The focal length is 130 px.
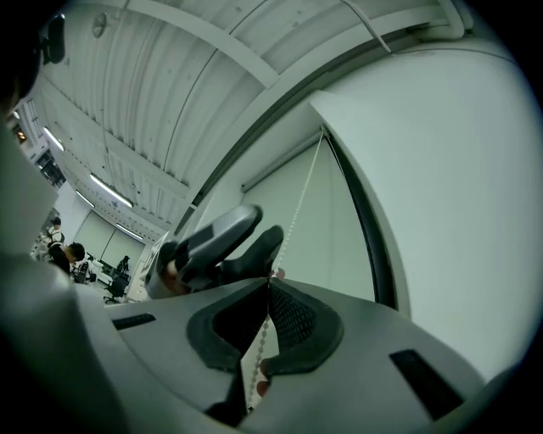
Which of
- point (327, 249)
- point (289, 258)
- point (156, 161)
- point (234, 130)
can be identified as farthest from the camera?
point (156, 161)

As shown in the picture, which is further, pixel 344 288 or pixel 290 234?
pixel 290 234

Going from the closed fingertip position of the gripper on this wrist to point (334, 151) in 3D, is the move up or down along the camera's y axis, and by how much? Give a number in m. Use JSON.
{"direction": "up", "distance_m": 0.342}

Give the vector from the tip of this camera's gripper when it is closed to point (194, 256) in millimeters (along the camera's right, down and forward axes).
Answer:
(-61, -17, -4)

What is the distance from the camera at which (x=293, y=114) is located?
0.599 meters

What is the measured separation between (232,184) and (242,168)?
0.509 feet

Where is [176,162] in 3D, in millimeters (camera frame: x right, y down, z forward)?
(-1167, -661, 1303)

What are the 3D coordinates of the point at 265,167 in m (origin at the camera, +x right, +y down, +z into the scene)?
(-0.042, -0.354, 0.901)

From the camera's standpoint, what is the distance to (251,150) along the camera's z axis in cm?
81.4

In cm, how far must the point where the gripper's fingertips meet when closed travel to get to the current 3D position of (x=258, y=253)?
4.9

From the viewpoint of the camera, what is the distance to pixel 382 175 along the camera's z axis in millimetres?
109

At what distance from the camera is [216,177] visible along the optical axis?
4.717 feet

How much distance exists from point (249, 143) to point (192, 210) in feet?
4.868

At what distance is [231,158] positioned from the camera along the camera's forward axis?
121.0 cm

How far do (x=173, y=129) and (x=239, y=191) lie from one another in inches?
38.94

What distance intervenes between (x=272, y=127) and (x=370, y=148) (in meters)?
0.739

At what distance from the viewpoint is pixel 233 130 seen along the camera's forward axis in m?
0.795

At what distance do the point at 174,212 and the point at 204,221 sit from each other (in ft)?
7.448

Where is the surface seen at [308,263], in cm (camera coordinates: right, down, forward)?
(10.7, 13.5, 34.6)

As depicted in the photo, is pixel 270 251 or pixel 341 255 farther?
pixel 341 255

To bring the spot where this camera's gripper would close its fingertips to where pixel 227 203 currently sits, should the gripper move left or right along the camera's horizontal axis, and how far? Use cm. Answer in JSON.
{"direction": "left", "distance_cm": 30.7}

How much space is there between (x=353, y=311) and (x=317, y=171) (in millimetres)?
561

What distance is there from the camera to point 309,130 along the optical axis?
0.646 m

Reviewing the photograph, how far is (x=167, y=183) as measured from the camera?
57.22 inches

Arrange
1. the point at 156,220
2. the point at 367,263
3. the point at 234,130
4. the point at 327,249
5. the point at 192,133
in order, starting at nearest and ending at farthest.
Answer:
the point at 367,263 → the point at 327,249 → the point at 234,130 → the point at 192,133 → the point at 156,220

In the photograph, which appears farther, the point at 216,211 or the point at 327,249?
the point at 216,211

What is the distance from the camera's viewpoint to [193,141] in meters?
1.080
